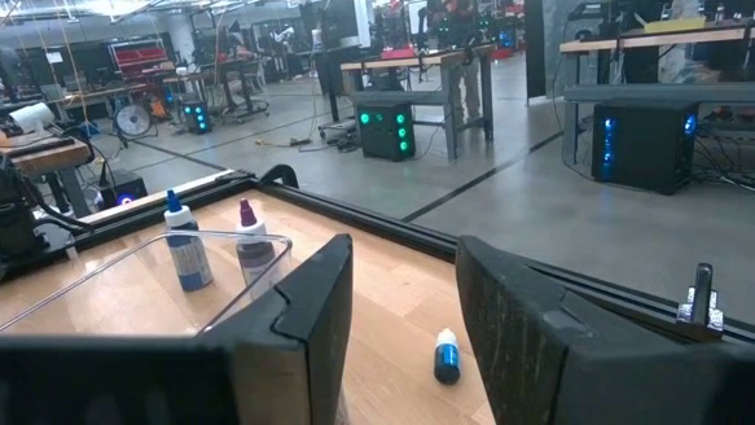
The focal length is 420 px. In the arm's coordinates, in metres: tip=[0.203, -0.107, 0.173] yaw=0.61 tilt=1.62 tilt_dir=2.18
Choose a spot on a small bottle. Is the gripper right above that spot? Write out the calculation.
Small bottle: pixel (447, 358)
Spot straight below the gripper: below the picture
Offset right in the picture ≈ 0.026 m
Offset up in the picture ≈ 0.155 m
Picture right, in the arm's axes = (cos(yaw), sin(yaw)) = (cos(0.61), sin(0.61)) = (0.820, 0.573)
Picture up, in the arm's axes = (-sin(yaw), cos(yaw)) = (-0.573, 0.820)
Move = offset right × picture right + offset up × picture up = 0.026 × (0.820, 0.573) + 0.155 × (-0.573, 0.820) = (-0.067, 0.142) m
New position = tip + move = (0.203, -0.107) + (-0.067, 0.142) = (0.136, 0.035) m
Distance to move = √((-0.067)² + 0.142²) = 0.157 m
Lined up (within 0.02 m)? 0.157 ≥ 0.02, so no
